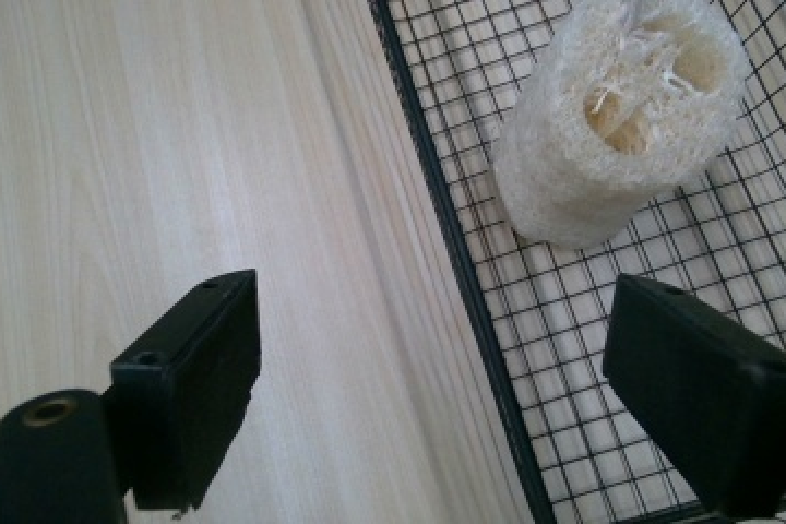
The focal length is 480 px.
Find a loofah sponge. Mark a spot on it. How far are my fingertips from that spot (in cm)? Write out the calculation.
Where the fingertips would meet: pixel (423, 289), depth ≈ 11.2 cm
Loofah sponge: pixel (618, 125), depth ≈ 14.3 cm
Ahead = object depth − fingertip depth = 14.3 − 11.2 = 3.1 cm
Right of the fingertips ≈ 6.2 cm
Down from the fingertips ≈ -4.8 cm
Distance = √(ahead² + right² + down²) = √(3.1² + 6.2² + (-4.8)²) = 8.4 cm
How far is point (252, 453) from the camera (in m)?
0.213
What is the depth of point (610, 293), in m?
0.208
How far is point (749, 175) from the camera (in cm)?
21.0
